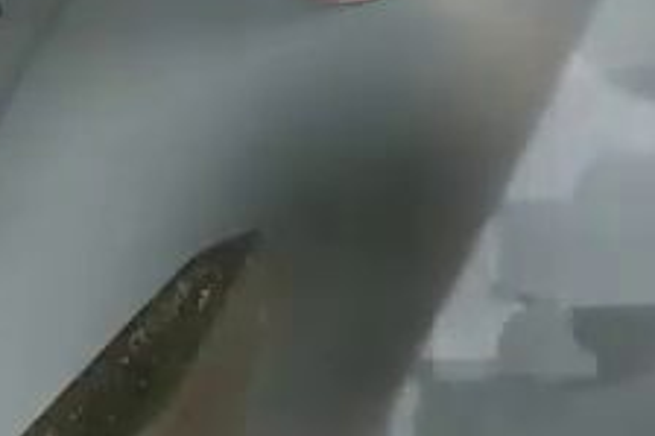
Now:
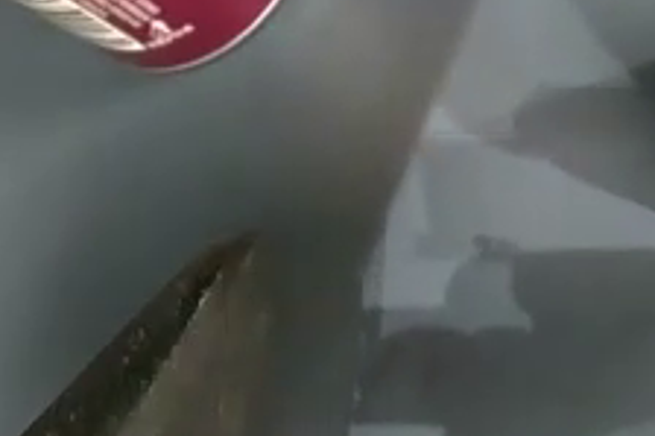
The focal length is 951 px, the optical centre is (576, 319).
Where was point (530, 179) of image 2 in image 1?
out of view
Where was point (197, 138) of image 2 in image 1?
[366, 63]
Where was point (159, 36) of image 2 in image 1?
out of view
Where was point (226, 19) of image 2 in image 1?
out of view
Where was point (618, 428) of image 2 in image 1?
out of view
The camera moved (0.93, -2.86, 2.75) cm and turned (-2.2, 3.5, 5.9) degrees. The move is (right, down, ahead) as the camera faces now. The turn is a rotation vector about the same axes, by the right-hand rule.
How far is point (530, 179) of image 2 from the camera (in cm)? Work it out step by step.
Same point in image 1: out of view, so can't triangulate
Depth by eye ≈ 19.3 cm
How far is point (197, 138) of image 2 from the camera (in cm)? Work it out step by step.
Same point in image 1: (366, 63)
Lens distortion: small
Corrected for the turn = (366, 63) rotated by (2.2, -3.5, -5.9) degrees = (274, 46)
Shift in y = 46 - 138 = -92 px
Pixels from centre = 46 - 319 = -273 px
Depth = (focal length * move down - pixels from centre * move ahead) / shift = (951 * (-2.86) - (-273) * 2.75) / (-92) = (-2719.86 - (-750.75)) / (-92) = -1969.11 / (-92) = 21.4 cm
